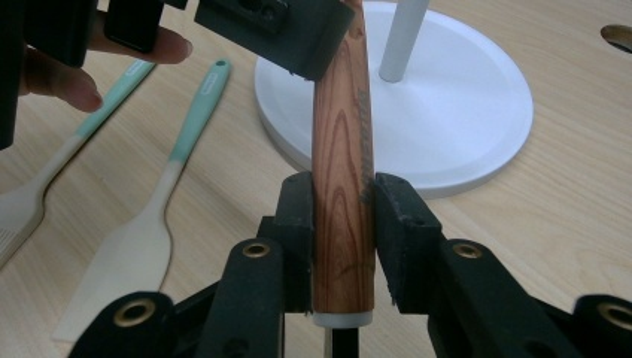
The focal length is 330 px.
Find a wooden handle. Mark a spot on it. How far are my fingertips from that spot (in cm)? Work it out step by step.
Where the fingertips would meet: at (341, 197), depth ≈ 11.2 cm
Wooden handle: at (343, 133), depth ≈ 8.7 cm
Ahead = object depth - fingertip depth = 8.7 - 11.2 = -2.5 cm
Right of the fingertips ≈ -0.1 cm
Down from the fingertips ≈ -1.9 cm
Total distance = sqrt(ahead^2 + right^2 + down^2) = sqrt((-2.5)^2 + (-0.1)^2 + (-1.9)^2) = 3.1 cm
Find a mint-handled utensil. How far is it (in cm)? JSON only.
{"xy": [23, 200], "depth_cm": 18.5}
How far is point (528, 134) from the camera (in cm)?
23.5
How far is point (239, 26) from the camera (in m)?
0.09
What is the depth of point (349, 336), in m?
0.08
